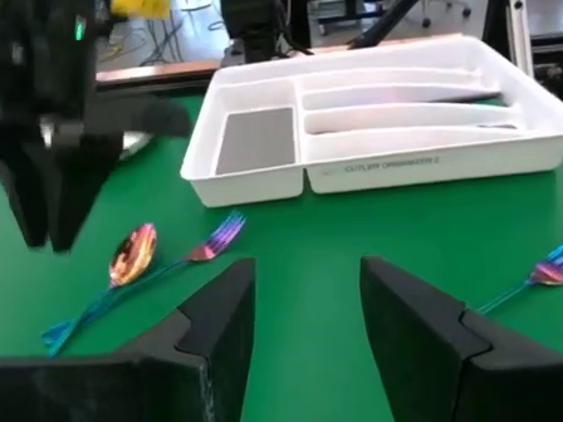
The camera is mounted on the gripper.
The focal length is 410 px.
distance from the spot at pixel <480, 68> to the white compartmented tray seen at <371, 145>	261 millimetres
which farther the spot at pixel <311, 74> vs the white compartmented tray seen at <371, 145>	The spot at pixel <311, 74>
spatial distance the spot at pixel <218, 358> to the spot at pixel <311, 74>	575 millimetres
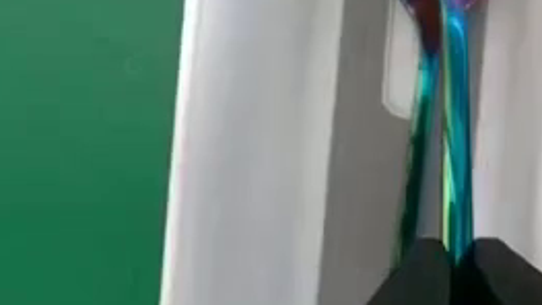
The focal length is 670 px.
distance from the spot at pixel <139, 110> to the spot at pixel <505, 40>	89 millimetres
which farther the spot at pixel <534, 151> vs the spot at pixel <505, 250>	The spot at pixel <534, 151>
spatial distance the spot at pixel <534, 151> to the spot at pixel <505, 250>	41 millimetres
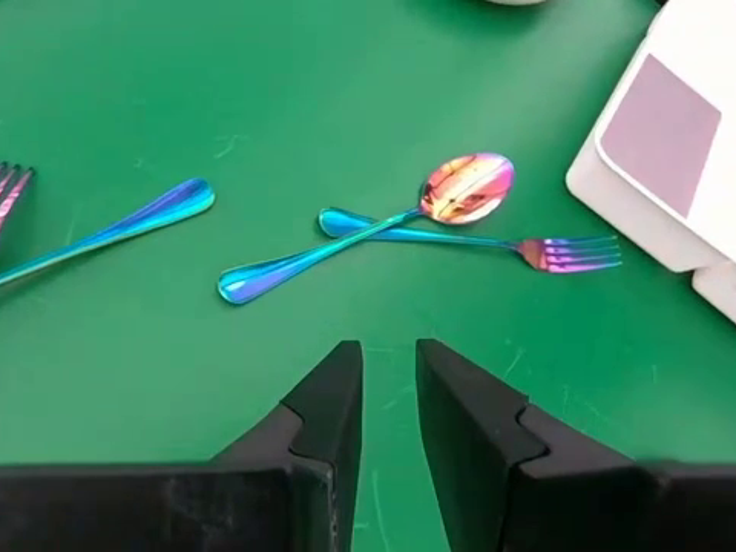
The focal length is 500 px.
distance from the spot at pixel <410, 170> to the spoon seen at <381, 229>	55 millimetres
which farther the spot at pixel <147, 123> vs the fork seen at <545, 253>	The fork seen at <545, 253>
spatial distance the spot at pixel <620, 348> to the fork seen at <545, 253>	82 millimetres
